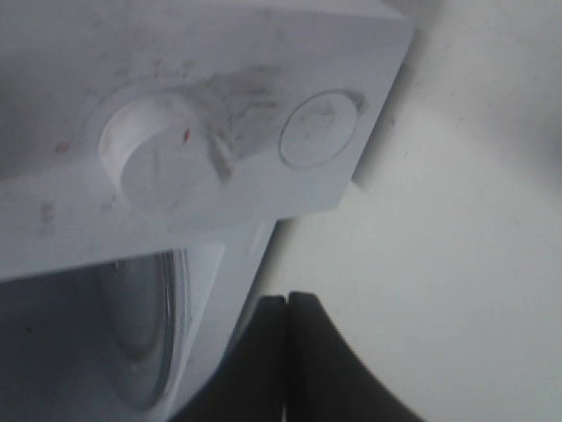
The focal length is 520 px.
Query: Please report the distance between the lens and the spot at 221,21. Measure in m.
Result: 0.143 m
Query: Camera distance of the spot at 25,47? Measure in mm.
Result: 121 mm
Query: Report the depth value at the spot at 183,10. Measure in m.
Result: 0.136 m
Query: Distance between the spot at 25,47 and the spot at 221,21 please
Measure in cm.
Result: 5.0 cm
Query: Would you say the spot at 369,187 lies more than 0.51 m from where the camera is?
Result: No
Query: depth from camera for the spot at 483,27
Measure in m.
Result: 0.183 m
